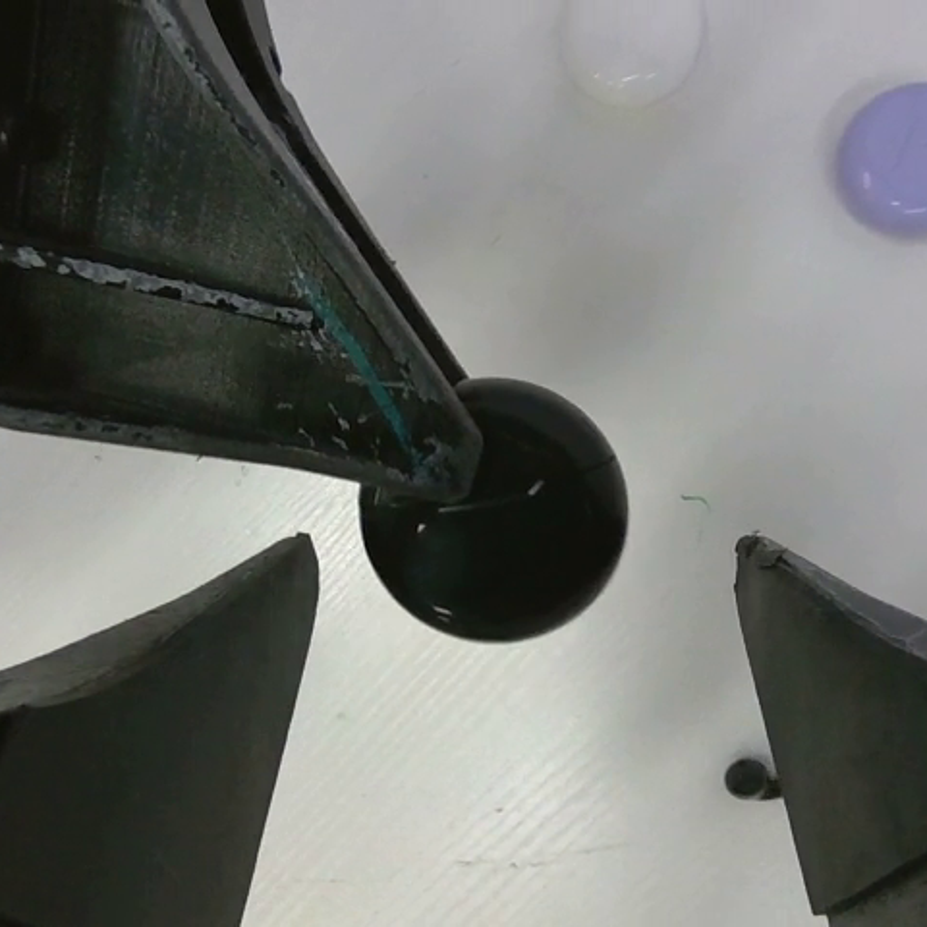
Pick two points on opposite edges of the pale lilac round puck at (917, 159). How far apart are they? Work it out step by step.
Real size ≈ 4.9 cm
Opposite edges: (917, 84), (917, 234)
Size in pixels = 234 - 84 = 150 px
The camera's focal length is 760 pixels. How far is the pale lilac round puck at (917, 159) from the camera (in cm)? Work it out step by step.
Distance from the camera = focal length * real size / size in pixels = 760 * 4.9 / 150 = 24.8 cm
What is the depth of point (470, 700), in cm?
28.4
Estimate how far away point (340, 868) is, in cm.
29.1
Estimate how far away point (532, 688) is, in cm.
28.0
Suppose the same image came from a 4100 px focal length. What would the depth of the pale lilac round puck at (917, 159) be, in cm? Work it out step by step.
Distance from the camera = focal length * real size / size in pixels = 4100 * 4.9 / 150 = 133.9 cm
